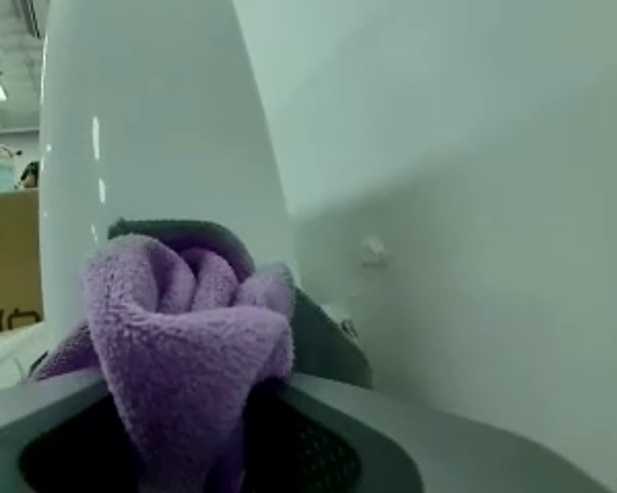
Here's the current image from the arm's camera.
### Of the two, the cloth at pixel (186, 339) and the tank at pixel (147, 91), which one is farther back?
the tank

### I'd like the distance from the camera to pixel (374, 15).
0.242 meters

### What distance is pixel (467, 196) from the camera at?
0.221 meters

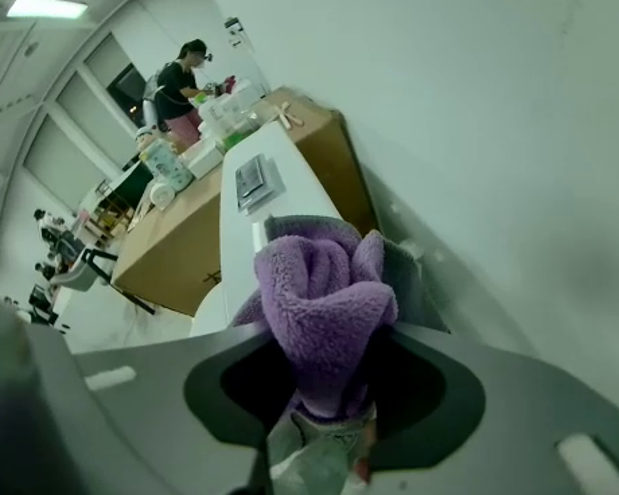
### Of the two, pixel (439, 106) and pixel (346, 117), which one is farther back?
pixel (346, 117)

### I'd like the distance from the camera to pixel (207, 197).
0.461 meters

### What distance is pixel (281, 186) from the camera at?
0.210 meters

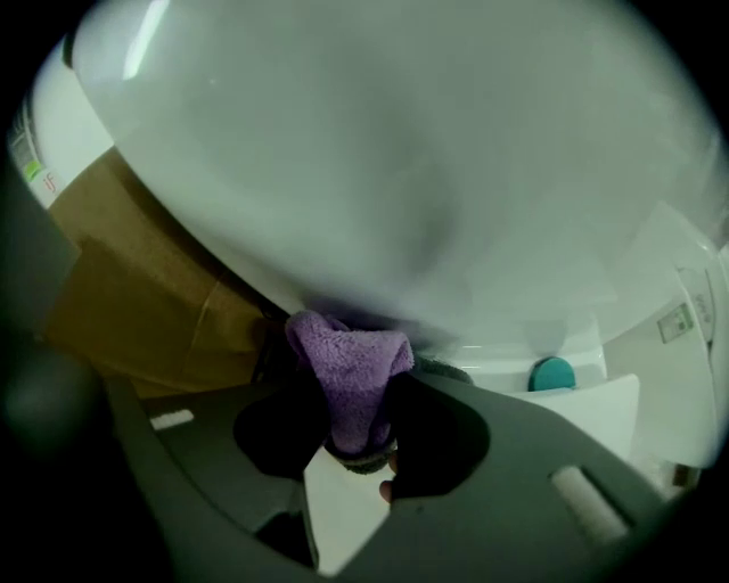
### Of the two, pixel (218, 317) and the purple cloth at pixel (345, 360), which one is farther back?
pixel (218, 317)

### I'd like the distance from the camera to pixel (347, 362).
0.076 meters

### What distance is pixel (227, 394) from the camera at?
0.052 meters

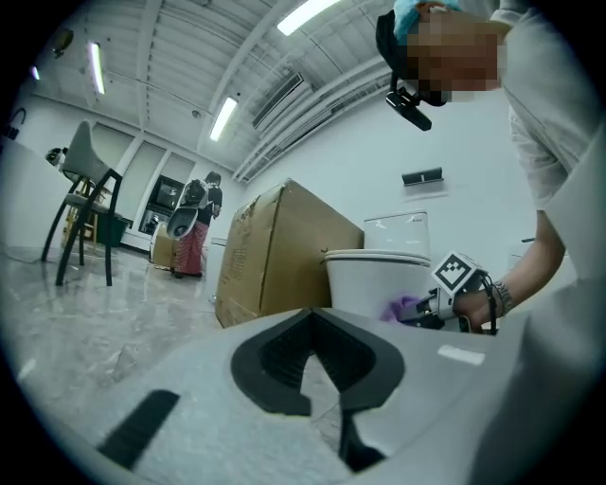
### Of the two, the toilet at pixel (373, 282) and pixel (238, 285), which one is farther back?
pixel (238, 285)

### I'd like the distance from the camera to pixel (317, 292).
0.543 meters

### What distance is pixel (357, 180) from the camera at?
1.295 meters

